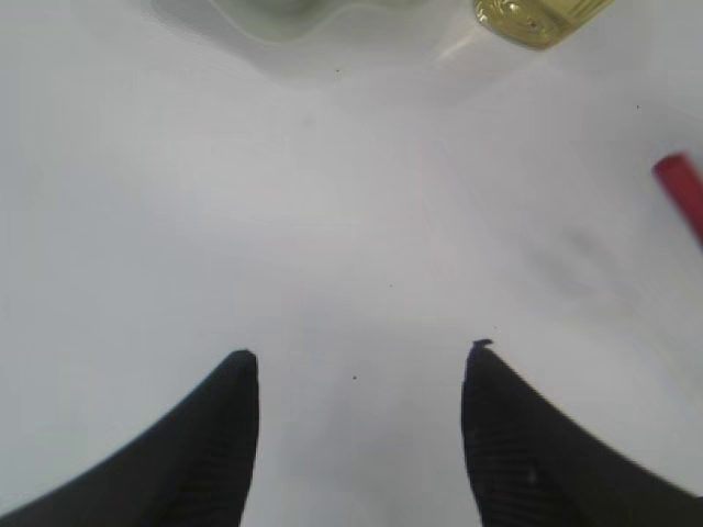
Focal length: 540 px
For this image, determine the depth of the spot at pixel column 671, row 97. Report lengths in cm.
32.9 centimetres.
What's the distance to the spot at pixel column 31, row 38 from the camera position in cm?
28.9 centimetres.
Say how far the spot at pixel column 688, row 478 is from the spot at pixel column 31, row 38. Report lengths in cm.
45.1 centimetres.
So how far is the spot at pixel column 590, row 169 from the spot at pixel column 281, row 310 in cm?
20.0 centimetres.
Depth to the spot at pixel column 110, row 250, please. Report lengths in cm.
29.3 centimetres.
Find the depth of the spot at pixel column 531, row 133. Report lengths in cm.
32.0 centimetres.
